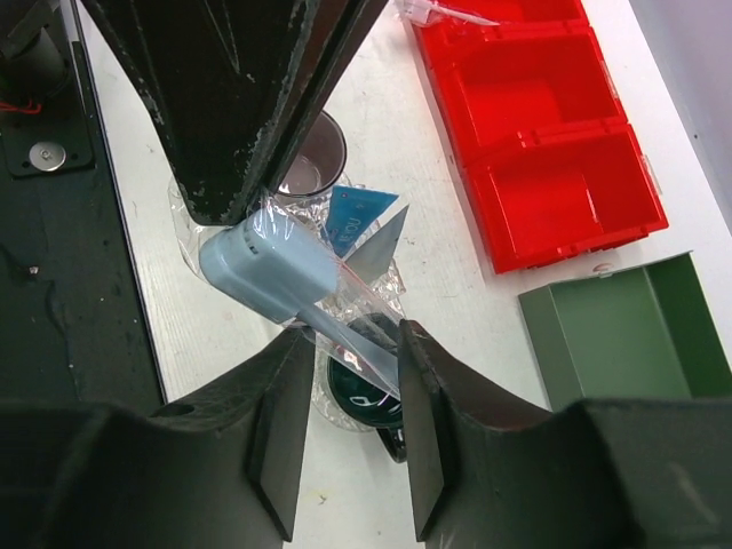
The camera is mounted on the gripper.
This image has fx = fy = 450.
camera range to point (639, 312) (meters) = 0.521
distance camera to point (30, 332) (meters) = 0.379
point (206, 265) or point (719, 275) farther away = point (719, 275)
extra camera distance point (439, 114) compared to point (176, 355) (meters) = 0.117
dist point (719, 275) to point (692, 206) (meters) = 0.093
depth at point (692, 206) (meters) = 0.577
